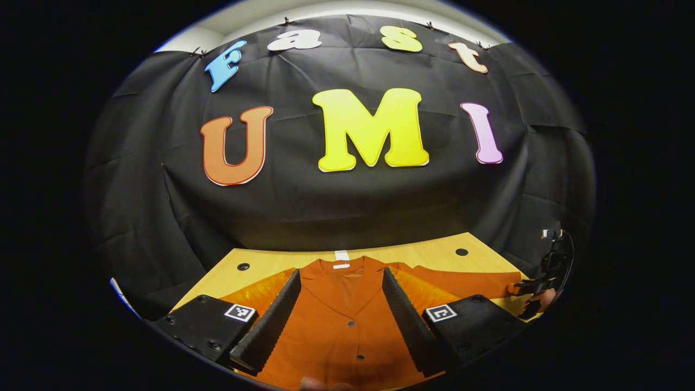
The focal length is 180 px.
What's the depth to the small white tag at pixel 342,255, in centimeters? approximately 61.3 centimeters
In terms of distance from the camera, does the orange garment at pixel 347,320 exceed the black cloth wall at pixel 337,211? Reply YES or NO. NO
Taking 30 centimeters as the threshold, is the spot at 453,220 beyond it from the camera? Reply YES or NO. YES
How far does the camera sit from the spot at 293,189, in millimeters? approximately 532 millimeters
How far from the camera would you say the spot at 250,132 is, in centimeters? approximately 48.4 centimeters
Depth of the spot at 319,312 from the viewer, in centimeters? approximately 33.2 centimeters
